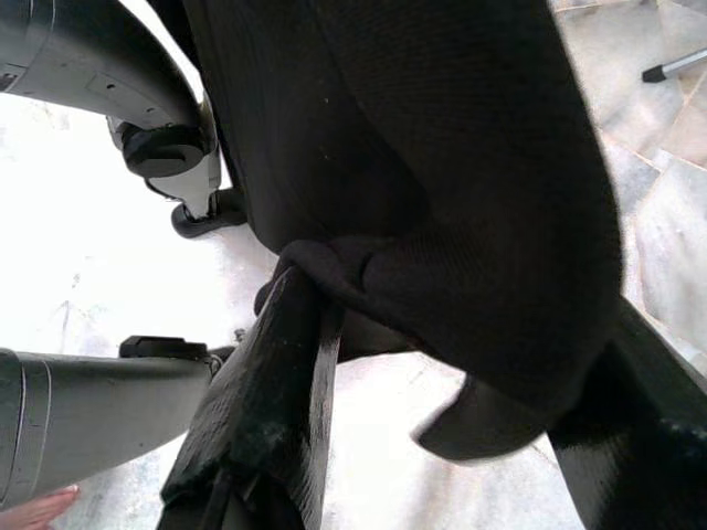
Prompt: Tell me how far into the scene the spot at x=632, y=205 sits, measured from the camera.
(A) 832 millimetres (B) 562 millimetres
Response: (A) 832 millimetres

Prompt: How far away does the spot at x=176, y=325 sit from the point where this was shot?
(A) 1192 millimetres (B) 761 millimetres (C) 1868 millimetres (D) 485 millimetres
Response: (B) 761 millimetres

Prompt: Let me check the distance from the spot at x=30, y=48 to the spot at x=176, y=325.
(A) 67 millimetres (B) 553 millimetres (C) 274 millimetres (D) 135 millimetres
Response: (B) 553 millimetres

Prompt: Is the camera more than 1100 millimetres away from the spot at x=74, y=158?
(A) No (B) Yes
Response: (A) No

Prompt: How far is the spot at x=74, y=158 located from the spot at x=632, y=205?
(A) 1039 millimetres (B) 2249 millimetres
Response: (A) 1039 millimetres

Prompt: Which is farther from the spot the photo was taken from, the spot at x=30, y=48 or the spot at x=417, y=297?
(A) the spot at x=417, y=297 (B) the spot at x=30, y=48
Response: (B) the spot at x=30, y=48

